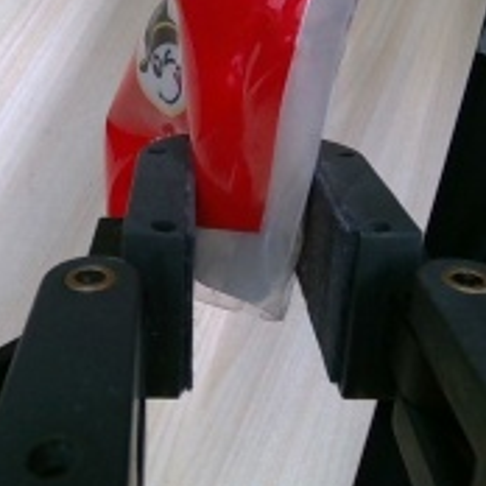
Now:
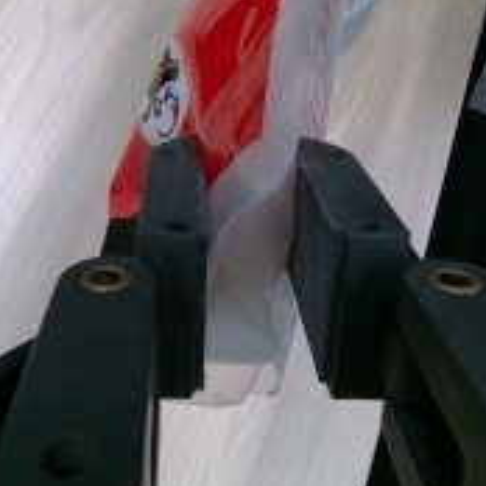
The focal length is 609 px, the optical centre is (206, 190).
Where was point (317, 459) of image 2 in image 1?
[312, 407]
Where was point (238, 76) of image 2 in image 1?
moved
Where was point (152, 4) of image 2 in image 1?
out of view
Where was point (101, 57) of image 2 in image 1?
out of view
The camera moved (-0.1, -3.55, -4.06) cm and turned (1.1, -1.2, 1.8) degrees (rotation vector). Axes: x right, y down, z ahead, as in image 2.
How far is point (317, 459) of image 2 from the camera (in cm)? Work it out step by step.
In image 1: (312, 407)
Lens distortion: small
Without the rotation = (312, 407) rotated by (-1.1, 1.2, -1.8) degrees = (333, 417)
Disparity in y = 417 - 459 = -42 px
Pixels from centre = 417 - 190 = 227 px
Depth = (focal length × move down - pixels from centre × move ahead) / disparity = (609 × (-3.55) - 227 × (-4.06)) / (-42) = (-2161.95 - (-921.62)) / (-42) = -1240.33 / (-42) = 29.5 cm
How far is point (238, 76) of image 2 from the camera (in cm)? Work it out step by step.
In image 1: it moved, so can't triangulate
Depth by eye ≈ 12.4 cm
